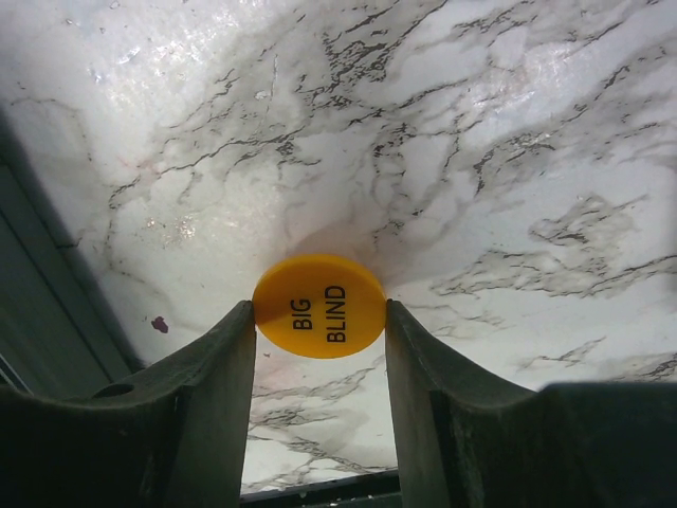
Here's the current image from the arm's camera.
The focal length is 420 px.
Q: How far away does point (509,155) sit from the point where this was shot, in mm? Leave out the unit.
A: 131
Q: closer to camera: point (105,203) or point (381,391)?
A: point (105,203)
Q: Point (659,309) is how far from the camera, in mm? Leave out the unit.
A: 158
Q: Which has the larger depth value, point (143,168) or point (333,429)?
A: point (333,429)
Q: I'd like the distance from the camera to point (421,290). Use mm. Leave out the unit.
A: 163
